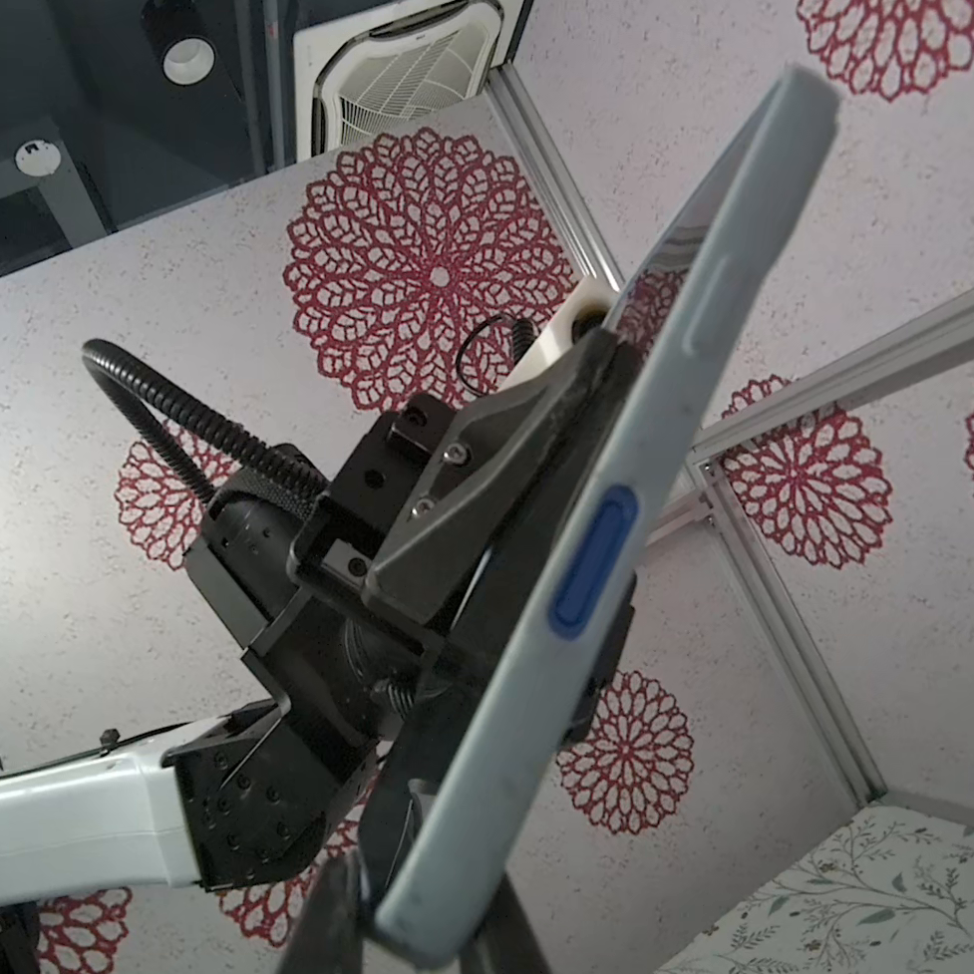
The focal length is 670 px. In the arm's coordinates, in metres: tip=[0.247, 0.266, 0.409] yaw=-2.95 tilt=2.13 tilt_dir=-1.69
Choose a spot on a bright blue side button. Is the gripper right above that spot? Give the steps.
Bright blue side button: at (584, 582)
Going straight down, the gripper lands: below the picture
Gap right in the picture ~ 0.039 m
Gap up in the picture ~ -0.014 m, ignoring height (the point only appears above the landing spot because of the viewpoint)
Picture right, in the arm's axes = (cos(yaw), sin(yaw)) = (cos(-2.95), sin(-2.95)) = (-0.982, -0.190)
Picture up, in the arm's axes = (-sin(yaw), cos(yaw)) = (0.190, -0.982)
Move = gap right * picture right + gap up * picture up = 0.039 * (-0.982, -0.190) + (-0.014) * (0.190, -0.982) = (-0.041, 0.006) m
New position = tip + move = (0.247, 0.266) + (-0.041, 0.006) = (0.206, 0.272) m
Distance to move = sqrt((-0.041)**2 + 0.006**2) = 0.041 m
Lined up (within 0.02 m)? 0.041 >= 0.02, so no
